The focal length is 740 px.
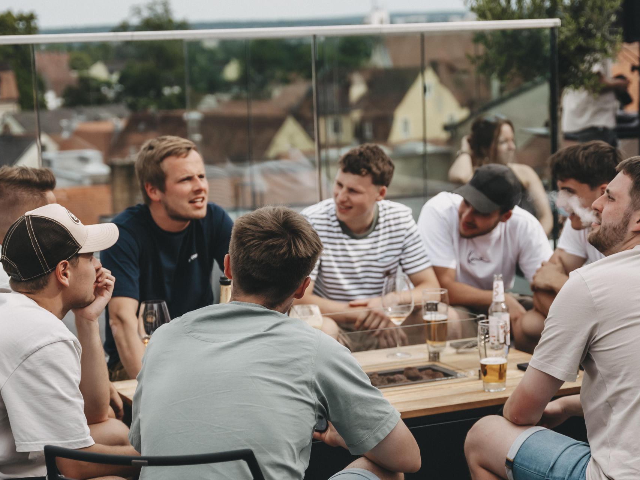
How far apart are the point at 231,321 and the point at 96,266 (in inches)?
28.6

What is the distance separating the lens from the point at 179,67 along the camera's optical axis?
1175 centimetres

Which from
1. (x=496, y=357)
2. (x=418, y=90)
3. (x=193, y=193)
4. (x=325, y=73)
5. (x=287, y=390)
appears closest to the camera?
(x=287, y=390)

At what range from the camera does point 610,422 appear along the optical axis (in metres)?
1.80

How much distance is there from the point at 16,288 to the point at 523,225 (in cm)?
256

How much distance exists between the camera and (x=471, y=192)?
3.51m

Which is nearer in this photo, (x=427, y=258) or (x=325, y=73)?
(x=427, y=258)

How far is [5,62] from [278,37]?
2.65m

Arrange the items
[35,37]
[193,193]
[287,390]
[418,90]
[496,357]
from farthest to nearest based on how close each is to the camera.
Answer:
1. [418,90]
2. [35,37]
3. [193,193]
4. [496,357]
5. [287,390]

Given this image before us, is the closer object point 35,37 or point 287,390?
point 287,390

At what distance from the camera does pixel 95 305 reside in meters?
2.17

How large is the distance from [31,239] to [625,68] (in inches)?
1073

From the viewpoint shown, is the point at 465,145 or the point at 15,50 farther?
the point at 465,145

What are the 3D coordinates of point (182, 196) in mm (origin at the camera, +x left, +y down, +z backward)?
(581, -183, -3157)

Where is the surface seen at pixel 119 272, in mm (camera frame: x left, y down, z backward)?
(787, 127, -2919)

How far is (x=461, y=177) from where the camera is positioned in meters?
5.20

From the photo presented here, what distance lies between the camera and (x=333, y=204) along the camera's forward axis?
367 cm

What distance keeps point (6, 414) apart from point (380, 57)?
18.5 feet

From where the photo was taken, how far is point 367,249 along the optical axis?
3.58 m

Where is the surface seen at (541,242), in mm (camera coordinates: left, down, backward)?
(-1107, 14, -3713)

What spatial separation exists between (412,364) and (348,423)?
900 mm

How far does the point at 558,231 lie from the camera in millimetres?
4810

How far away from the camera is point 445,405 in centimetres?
212
